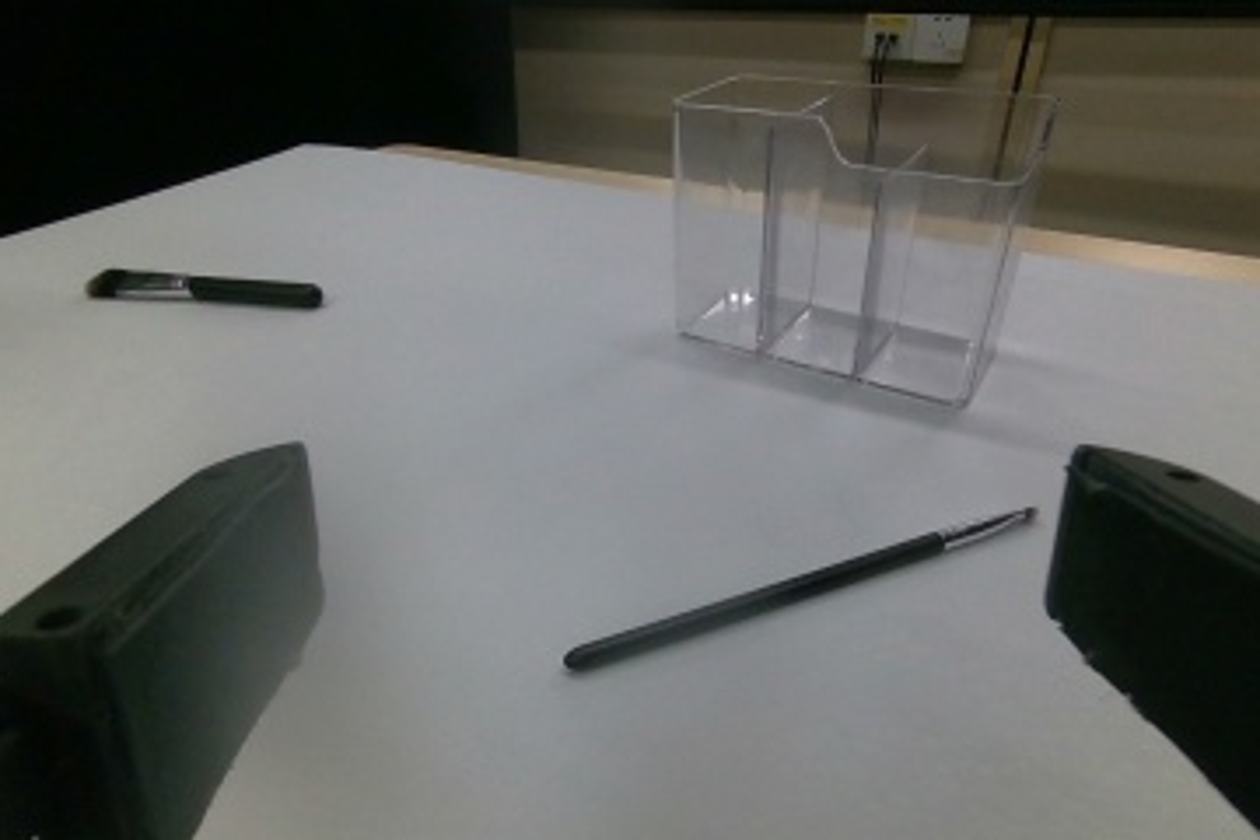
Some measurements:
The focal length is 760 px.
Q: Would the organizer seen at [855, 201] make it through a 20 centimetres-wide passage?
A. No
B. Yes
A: B
